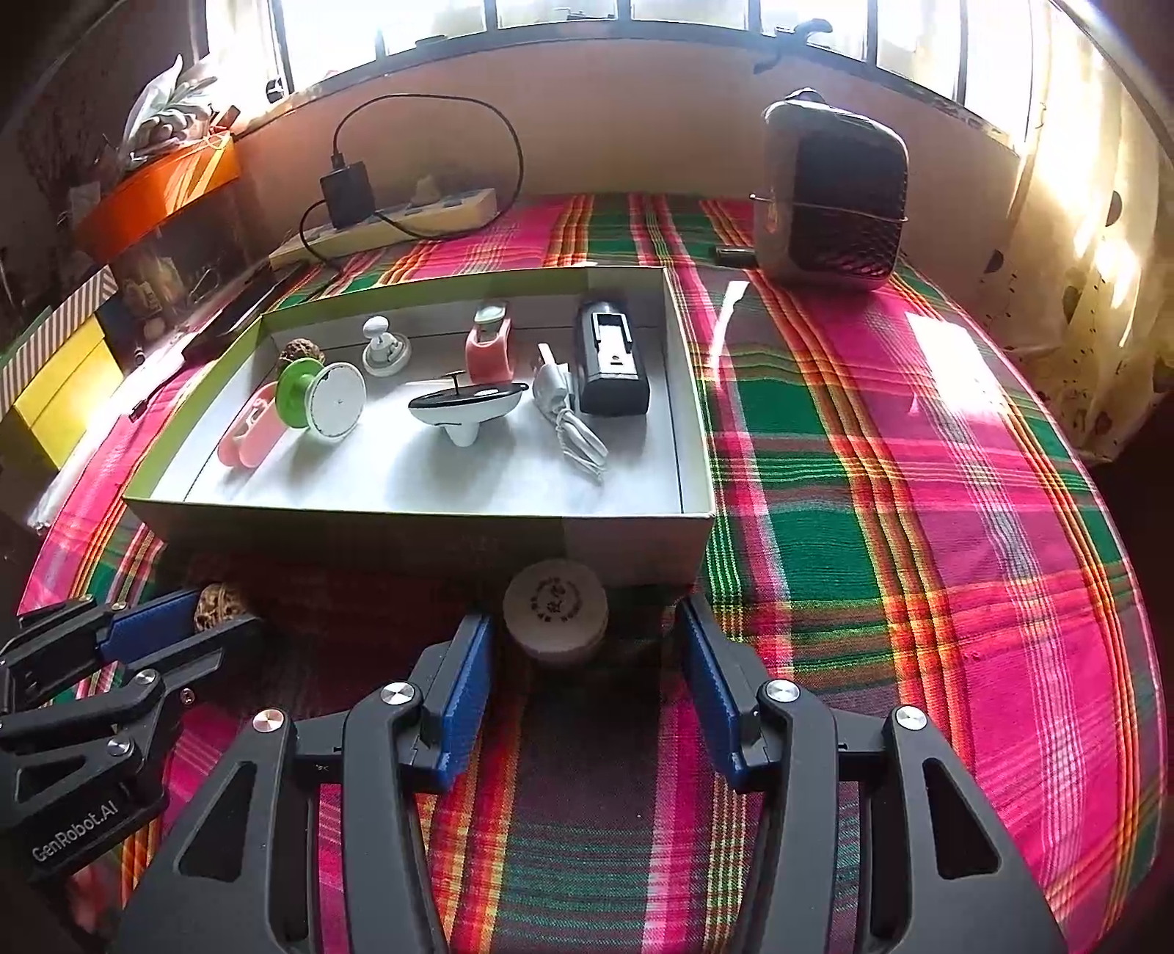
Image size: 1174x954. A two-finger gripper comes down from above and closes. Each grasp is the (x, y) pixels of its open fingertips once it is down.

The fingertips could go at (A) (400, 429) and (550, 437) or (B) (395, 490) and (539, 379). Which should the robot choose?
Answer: A

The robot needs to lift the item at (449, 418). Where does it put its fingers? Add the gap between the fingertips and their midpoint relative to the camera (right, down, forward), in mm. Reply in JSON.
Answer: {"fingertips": [[393, 420], [566, 442]], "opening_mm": 78, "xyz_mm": [-44, -25, 174]}

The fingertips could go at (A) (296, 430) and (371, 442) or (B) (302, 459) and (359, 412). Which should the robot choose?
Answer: A

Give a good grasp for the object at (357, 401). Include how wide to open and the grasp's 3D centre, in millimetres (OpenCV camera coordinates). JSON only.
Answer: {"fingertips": [[301, 423], [382, 432]], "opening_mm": 52, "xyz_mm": [-108, -29, 177]}

